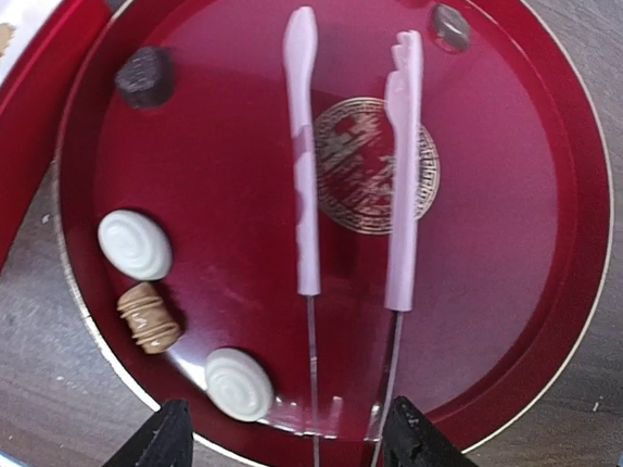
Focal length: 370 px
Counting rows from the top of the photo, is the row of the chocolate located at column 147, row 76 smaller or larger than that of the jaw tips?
Smaller.
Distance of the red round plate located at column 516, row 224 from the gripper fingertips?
About 161 millimetres.
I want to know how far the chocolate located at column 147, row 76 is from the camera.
About 159 millimetres.
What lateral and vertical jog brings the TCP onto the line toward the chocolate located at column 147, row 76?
Left 66 millimetres, then up 86 millimetres.
